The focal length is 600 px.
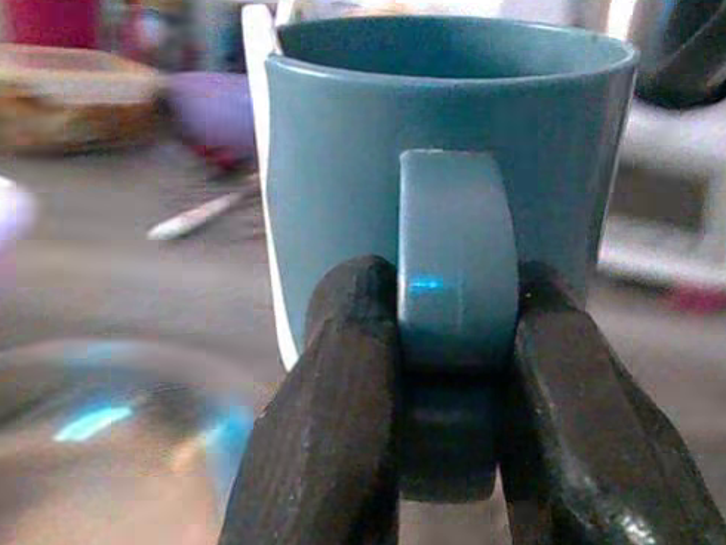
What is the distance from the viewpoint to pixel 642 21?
0.441m

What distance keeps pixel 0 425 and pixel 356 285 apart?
0.550 feet

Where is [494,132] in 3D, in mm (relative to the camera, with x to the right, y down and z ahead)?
(22, -23, 98)

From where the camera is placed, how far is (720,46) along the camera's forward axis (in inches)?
16.50

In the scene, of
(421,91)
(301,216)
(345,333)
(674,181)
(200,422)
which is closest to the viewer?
(345,333)

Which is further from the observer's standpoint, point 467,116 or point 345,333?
point 467,116

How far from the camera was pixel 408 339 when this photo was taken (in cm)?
7.4

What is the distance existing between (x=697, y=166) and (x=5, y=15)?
0.504 meters

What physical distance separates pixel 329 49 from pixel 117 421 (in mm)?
136

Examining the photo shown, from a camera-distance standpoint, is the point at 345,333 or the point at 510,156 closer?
the point at 345,333

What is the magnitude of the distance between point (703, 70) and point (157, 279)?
0.411m

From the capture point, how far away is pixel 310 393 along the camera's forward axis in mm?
63

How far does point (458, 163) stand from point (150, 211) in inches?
14.08

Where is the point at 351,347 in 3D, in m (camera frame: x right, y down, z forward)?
(-0.001, 0.009, 0.069)

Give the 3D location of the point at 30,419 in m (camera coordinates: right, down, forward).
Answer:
(-0.107, 0.047, 0.200)

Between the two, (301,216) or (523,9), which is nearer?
(301,216)

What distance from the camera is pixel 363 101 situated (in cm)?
9.9

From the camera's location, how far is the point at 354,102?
0.100m

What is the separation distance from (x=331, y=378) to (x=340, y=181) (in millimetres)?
52

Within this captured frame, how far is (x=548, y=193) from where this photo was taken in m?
0.111

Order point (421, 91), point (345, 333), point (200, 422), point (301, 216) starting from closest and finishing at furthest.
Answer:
1. point (345, 333)
2. point (421, 91)
3. point (301, 216)
4. point (200, 422)

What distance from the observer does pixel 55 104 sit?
0.469 metres

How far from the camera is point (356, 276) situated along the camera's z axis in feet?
0.278
